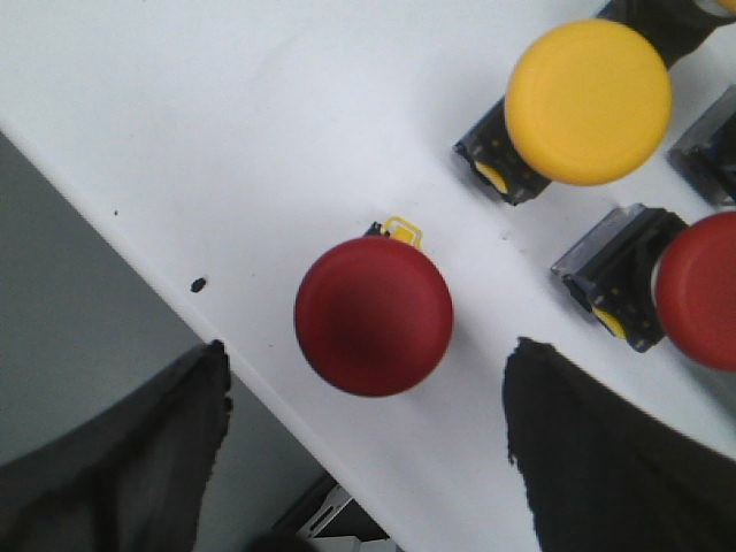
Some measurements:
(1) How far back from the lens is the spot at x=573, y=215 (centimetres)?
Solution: 20.6
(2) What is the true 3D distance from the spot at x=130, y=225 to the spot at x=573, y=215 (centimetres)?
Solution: 16.1
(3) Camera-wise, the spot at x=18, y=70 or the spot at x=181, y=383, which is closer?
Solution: spot at x=181, y=383
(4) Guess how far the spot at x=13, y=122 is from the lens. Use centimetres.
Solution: 20.6
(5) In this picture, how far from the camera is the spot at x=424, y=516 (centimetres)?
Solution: 20.9
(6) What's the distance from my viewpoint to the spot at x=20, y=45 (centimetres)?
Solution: 20.5
